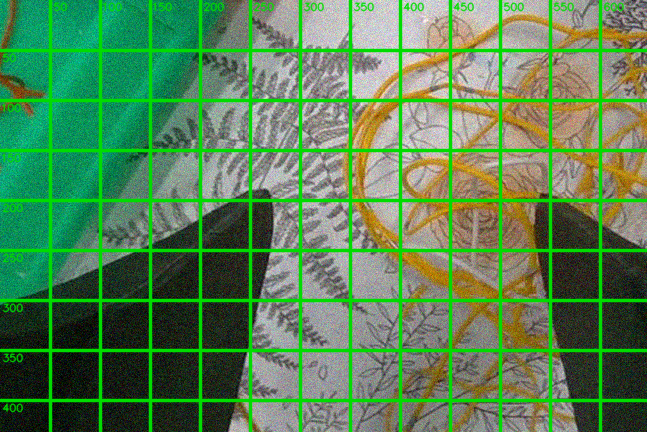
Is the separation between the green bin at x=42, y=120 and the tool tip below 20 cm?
yes
